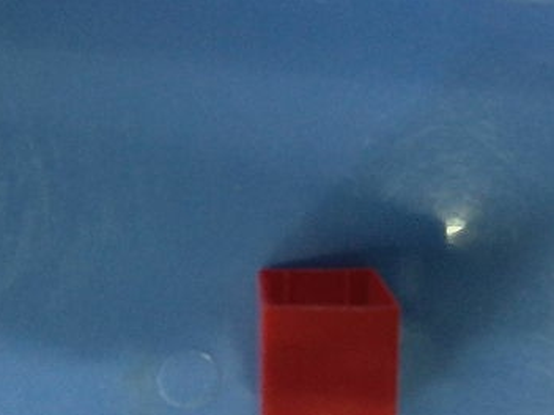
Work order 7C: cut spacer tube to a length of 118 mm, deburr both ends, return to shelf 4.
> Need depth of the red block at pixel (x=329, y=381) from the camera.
About 165 mm.
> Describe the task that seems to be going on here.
It may be picking up or placing the red hollow block on the blue surface, though the photo doesn't show which.
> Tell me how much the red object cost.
I can't tell what it cost from a photo.
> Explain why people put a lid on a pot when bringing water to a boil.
A lid traps heat and steam, so the water boils sooner and uses less energy.
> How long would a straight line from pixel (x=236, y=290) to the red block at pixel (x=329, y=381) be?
It's about 42 mm.
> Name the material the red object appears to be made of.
Most likely plastic.
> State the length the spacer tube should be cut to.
118 mm
